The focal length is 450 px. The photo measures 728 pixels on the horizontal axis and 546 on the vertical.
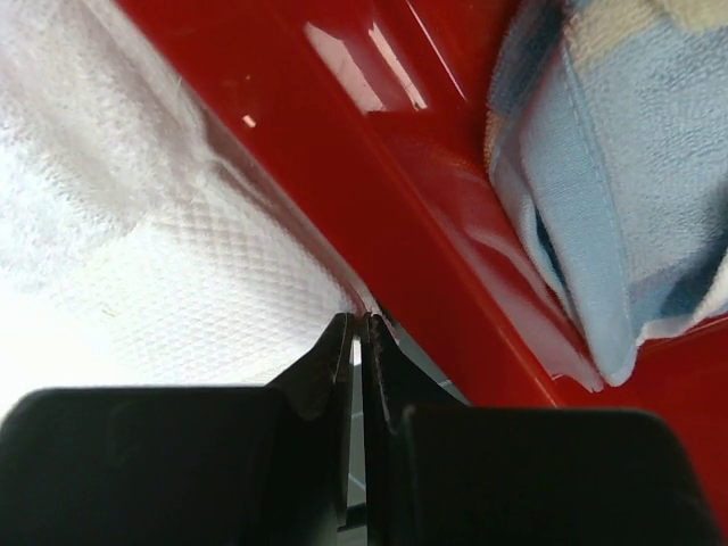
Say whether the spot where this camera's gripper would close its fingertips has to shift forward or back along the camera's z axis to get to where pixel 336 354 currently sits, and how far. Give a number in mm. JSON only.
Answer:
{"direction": "back", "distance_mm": 43}

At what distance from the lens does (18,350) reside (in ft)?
0.612

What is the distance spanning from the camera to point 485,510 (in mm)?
30

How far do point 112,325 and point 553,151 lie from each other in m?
0.172

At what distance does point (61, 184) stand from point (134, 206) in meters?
0.022

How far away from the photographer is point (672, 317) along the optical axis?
5.63 inches

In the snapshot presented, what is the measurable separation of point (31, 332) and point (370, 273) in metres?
0.145

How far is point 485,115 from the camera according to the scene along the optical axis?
0.120 metres

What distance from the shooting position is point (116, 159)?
135 millimetres

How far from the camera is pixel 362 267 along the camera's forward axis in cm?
14.3

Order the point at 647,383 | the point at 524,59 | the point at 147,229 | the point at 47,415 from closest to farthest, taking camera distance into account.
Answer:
the point at 47,415 → the point at 524,59 → the point at 147,229 → the point at 647,383

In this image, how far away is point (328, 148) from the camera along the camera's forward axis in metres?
0.123

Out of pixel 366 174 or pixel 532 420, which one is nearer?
pixel 532 420

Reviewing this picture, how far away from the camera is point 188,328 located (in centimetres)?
17.7

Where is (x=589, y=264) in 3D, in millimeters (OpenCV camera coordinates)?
(63, -2, 125)

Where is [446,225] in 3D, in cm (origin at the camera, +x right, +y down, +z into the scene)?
(2.5, -1.5, 14.0)

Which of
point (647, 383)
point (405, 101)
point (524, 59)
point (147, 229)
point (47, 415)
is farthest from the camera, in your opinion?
point (647, 383)

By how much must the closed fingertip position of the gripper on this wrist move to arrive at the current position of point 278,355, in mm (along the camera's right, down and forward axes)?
(-33, 16, 32)

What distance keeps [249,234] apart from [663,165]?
0.395 ft

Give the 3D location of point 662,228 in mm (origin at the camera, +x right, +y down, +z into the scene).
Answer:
(80, -12, 119)

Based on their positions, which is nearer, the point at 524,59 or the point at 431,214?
the point at 524,59

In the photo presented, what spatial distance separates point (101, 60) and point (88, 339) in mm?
116

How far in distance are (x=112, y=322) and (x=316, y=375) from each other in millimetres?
126

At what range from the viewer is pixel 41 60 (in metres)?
0.117

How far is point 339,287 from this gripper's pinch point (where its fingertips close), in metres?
0.019

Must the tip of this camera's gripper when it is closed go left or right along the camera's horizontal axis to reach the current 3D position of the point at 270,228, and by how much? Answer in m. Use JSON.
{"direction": "left", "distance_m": 0.029}

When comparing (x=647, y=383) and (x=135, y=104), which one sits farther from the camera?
(x=647, y=383)
